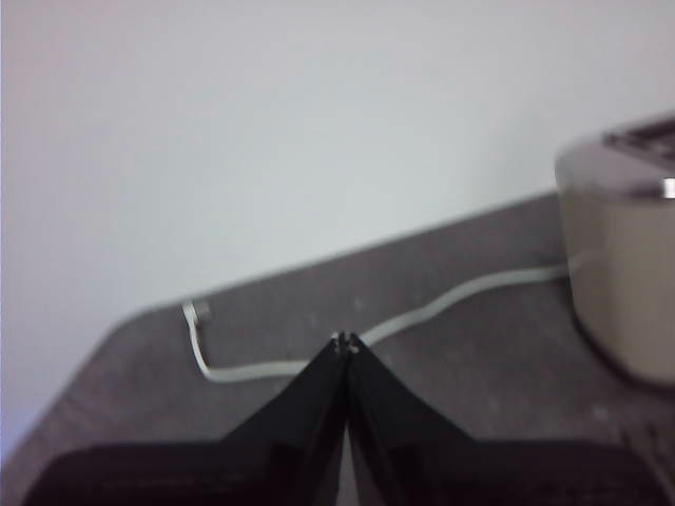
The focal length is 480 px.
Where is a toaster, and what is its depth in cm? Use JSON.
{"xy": [615, 178], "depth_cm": 32.0}
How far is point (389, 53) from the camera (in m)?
0.70
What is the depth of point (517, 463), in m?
0.05
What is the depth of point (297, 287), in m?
0.73
